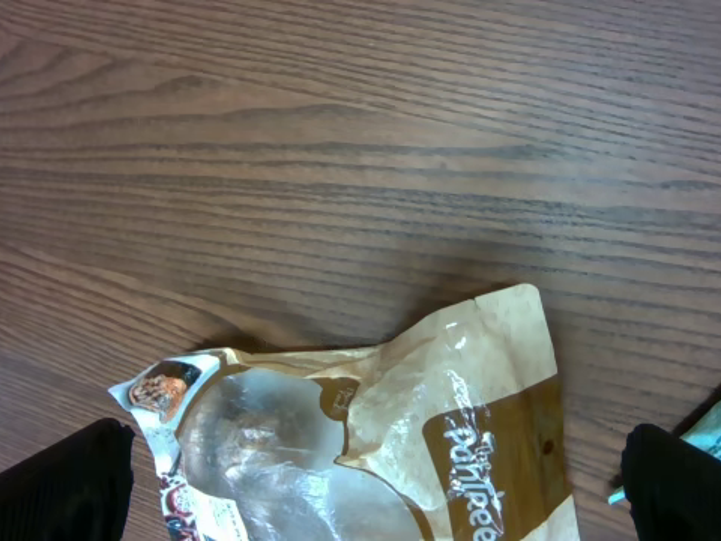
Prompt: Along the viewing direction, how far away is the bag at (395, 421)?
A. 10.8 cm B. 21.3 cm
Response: B

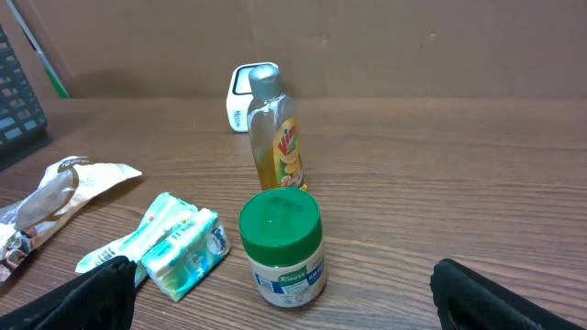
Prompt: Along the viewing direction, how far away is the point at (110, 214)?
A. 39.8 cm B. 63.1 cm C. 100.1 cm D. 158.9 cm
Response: A

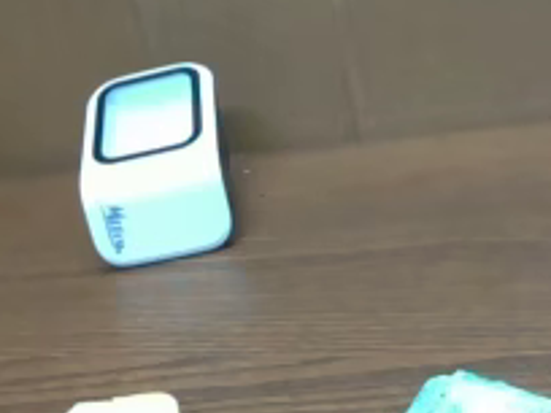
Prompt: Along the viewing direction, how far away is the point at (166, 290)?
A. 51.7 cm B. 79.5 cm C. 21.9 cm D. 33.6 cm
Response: A

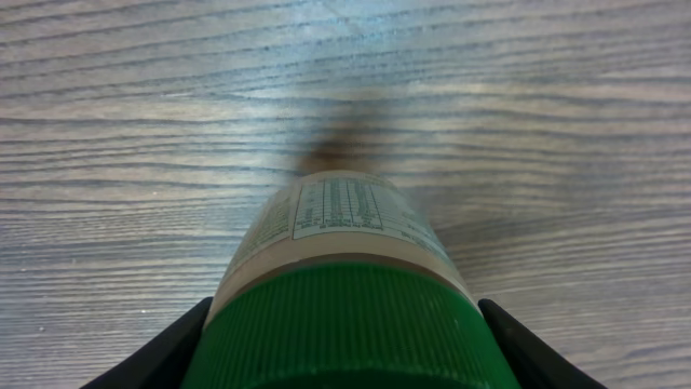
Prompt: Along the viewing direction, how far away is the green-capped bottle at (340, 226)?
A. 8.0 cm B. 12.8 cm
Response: A

